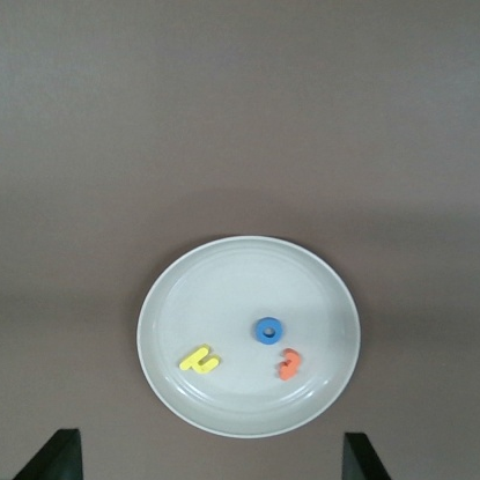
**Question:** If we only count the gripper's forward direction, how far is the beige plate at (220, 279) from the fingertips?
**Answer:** Close to 243 millimetres.

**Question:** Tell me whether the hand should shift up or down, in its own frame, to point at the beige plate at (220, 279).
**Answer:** Shift up.

